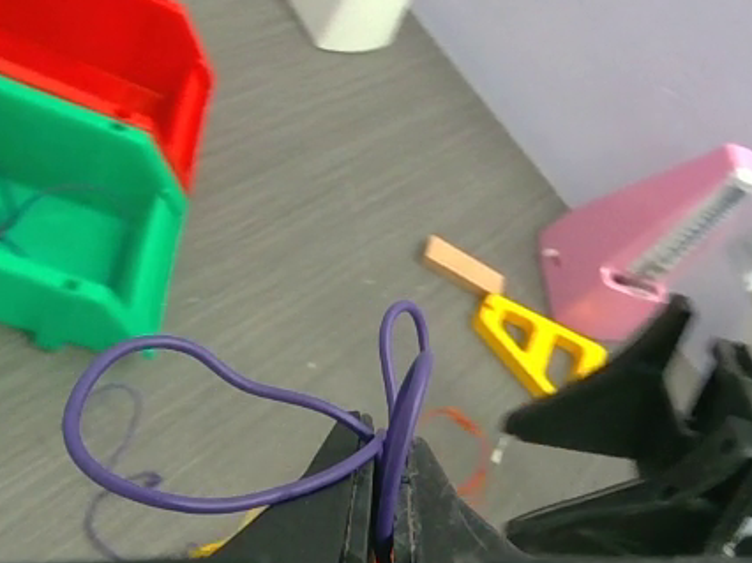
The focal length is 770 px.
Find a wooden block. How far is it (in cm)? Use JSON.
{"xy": [445, 256], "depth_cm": 64.1}
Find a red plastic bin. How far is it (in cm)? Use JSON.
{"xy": [7, 2], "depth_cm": 50.7}
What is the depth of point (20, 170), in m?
0.472
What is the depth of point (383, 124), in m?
0.692
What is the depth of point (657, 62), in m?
0.716
